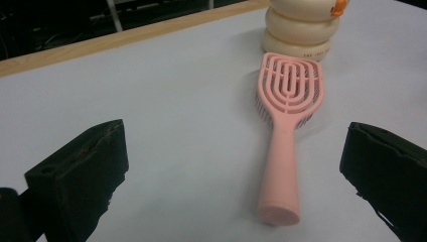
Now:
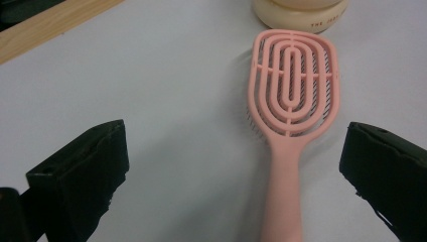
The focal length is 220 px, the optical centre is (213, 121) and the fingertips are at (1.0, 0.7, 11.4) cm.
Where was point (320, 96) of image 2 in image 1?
[310, 90]
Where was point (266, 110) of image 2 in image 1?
[270, 95]
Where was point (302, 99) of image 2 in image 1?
[297, 91]
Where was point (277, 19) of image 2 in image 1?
[279, 50]
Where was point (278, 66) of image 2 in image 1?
[280, 71]
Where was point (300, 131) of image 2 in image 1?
[295, 110]
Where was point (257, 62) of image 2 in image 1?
[265, 66]
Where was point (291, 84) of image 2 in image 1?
[289, 82]
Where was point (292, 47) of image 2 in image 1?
[290, 63]
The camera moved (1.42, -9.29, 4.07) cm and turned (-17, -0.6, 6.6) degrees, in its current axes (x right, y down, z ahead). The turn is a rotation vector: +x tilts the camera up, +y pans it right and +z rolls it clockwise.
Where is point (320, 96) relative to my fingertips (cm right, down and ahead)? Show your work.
Same point in image 1: (310, 90)
Lens distortion: small
With the camera's turn undone = (310, 90) rotated by (17, 0.6, -6.6) degrees = (314, 5)
Shift in y = 5 - 96 = -91 px
Pixels from centre = 5 - 121 = -116 px
Depth = (focal length * move down - pixels from centre * move ahead) / shift = (220 * (-9.29) - (-116) * 4.07) / (-91) = (-2043.8 - (-472.12)) / (-91) = -1571.68 / (-91) = 17.3 cm
Right of the camera = (x - centre x) * depth / focal length = (320 - 213) * 17.3 / 220 = 8.4 cm
Down from the camera = (y - centre y) * depth / focal length = (96 - 121) * 17.3 / 220 = -2.0 cm
Offset = (right, down, depth) - fingertips = (8.4, -2.0, 17.3) - (1.0, 0.7, 11.4) = (7.4, -2.7, 5.9) cm
Would the fingertips close on that exact spot? no
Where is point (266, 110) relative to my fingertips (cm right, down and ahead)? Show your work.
Same point in image 1: (270, 95)
Lens distortion: small
With the camera's turn undone = (270, 95) rotated by (17, 0.6, -6.6) degrees = (270, 17)
Shift in y = 17 - 110 = -93 px
Pixels from centre = 17 - 121 = -104 px
Depth = (focal length * move down - pixels from centre * move ahead) / shift = (220 * (-9.29) - (-104) * 4.07) / (-93) = (-2043.8 - (-423.28)) / (-93) = -1620.52 / (-93) = 17.4 cm
Right of the camera = (x - centre x) * depth / focal length = (266 - 213) * 17.4 / 220 = 4.2 cm
Down from the camera = (y - centre y) * depth / focal length = (110 - 121) * 17.4 / 220 = -0.9 cm
Offset = (right, down, depth) - fingertips = (4.2, -0.9, 17.4) - (1.0, 0.7, 11.4) = (3.2, -1.6, 6.0) cm
Would the fingertips close on that exact spot? no
